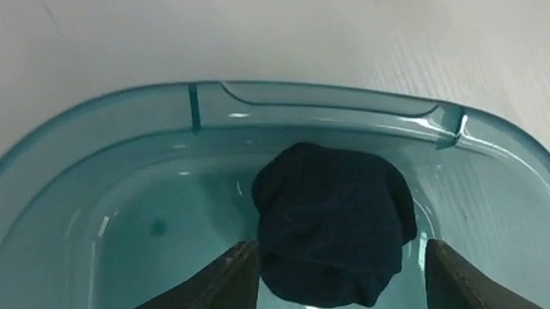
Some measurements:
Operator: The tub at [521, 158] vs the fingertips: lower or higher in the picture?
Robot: higher
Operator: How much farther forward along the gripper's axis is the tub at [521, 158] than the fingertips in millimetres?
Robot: 61 millimetres
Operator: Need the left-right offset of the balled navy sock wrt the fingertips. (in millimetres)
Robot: 3 millimetres to the left
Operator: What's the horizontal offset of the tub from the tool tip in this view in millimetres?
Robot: 75 millimetres to the right
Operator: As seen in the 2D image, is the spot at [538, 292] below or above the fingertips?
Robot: below
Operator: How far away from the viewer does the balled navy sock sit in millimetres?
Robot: 225 millimetres
